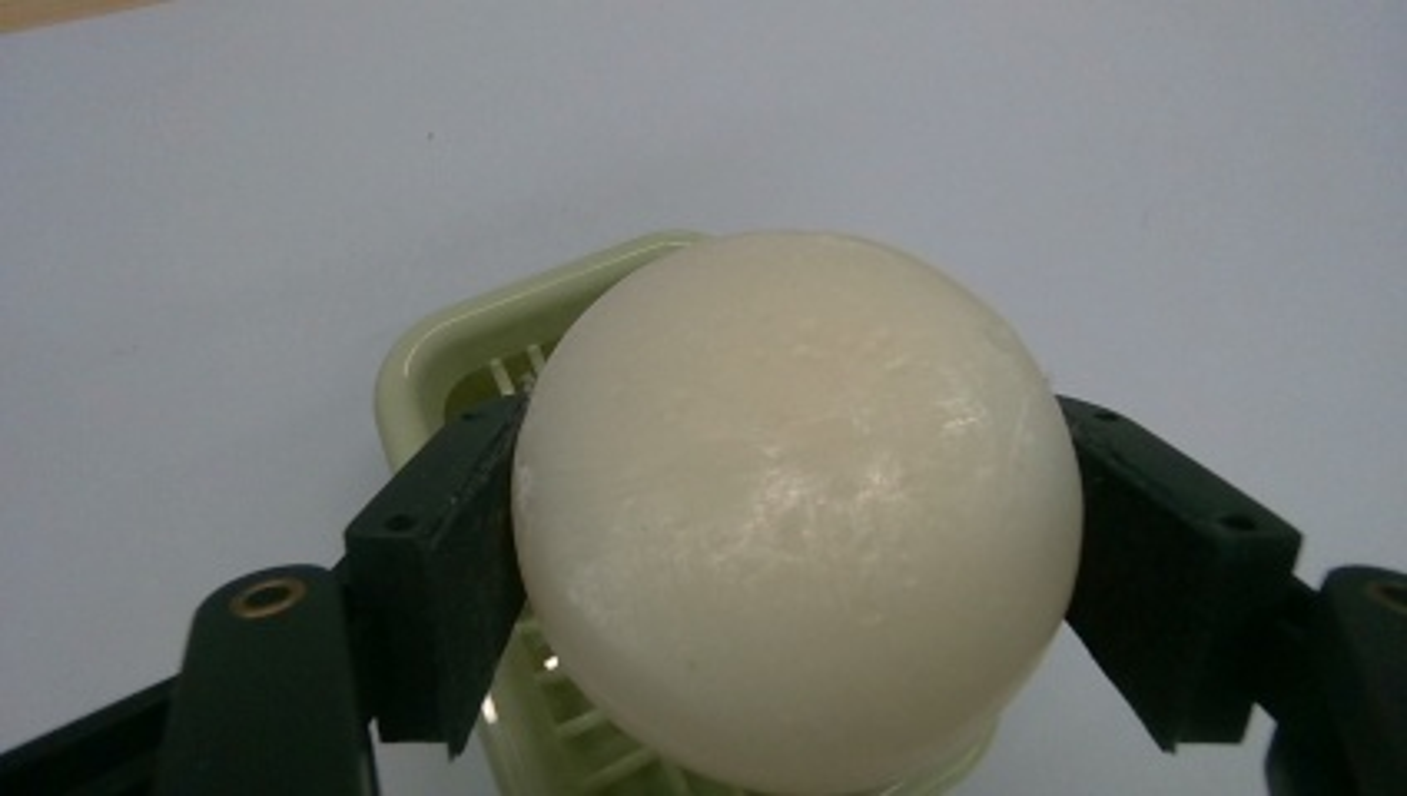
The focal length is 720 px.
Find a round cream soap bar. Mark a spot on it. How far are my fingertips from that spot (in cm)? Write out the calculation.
Where the fingertips would meet: at (765, 446), depth ~ 11.4 cm
Round cream soap bar: at (798, 475), depth ~ 6.8 cm
Ahead = object depth - fingertip depth = 6.8 - 11.4 = -4.6 cm
Right of the fingertips ~ -0.1 cm
Down from the fingertips ~ 0.0 cm
Total distance = sqrt(ahead**2 + right**2 + down**2) = sqrt((-4.6)**2 + (-0.1)**2 + 0.0**2) = 4.6 cm
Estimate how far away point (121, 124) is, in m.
0.21
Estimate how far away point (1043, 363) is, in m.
0.19
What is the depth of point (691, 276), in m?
0.08
